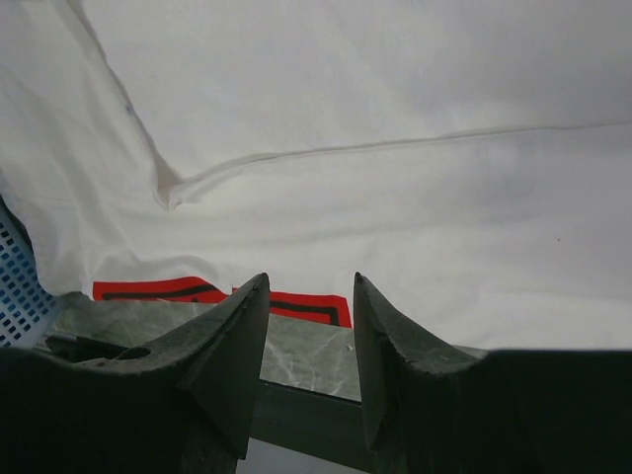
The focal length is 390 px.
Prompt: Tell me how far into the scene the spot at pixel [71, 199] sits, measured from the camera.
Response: 38.3cm.

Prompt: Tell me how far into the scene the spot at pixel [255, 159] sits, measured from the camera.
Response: 26.6cm.

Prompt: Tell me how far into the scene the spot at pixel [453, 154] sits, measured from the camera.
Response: 21.0cm.

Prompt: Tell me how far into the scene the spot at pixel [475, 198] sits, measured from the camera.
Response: 21.8cm.

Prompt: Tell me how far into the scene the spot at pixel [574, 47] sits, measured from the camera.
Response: 16.5cm.

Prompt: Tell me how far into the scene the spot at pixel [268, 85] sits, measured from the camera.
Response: 23.2cm.

